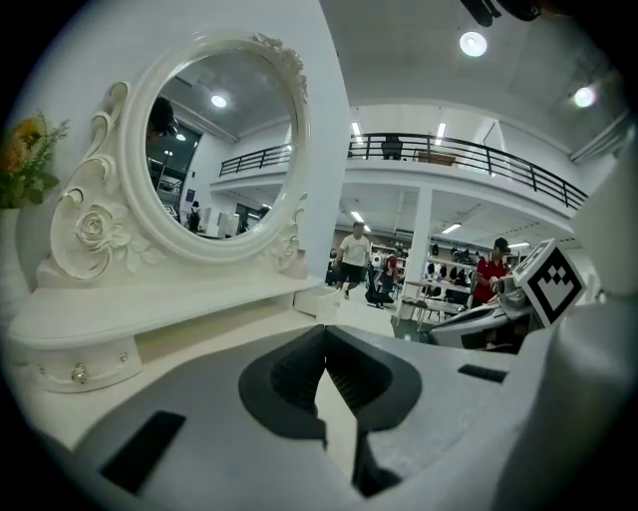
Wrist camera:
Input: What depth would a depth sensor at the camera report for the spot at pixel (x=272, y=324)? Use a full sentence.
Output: The z-distance from the camera to the spot at pixel (x=272, y=324) is 0.353 metres.
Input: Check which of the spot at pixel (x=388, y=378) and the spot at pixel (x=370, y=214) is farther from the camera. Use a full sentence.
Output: Of the spot at pixel (x=388, y=378) and the spot at pixel (x=370, y=214), the one sitting further away is the spot at pixel (x=370, y=214).
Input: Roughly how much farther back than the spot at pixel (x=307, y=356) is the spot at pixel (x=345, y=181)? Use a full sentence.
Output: The depth gap between the spot at pixel (x=307, y=356) and the farther spot at pixel (x=345, y=181) is 2.773 metres.
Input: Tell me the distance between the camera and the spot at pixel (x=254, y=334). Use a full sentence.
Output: In this image, the depth of the spot at pixel (x=254, y=334) is roughly 0.295 metres.
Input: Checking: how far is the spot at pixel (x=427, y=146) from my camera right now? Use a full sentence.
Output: From the lens, the spot at pixel (x=427, y=146) is about 2.269 metres away.
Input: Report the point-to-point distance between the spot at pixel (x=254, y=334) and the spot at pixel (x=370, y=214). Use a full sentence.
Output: The straight-line distance between the spot at pixel (x=254, y=334) and the spot at pixel (x=370, y=214) is 4.391 metres.
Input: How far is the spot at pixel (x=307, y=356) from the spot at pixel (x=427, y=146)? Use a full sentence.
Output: The spot at pixel (x=307, y=356) and the spot at pixel (x=427, y=146) are 3.774 metres apart.
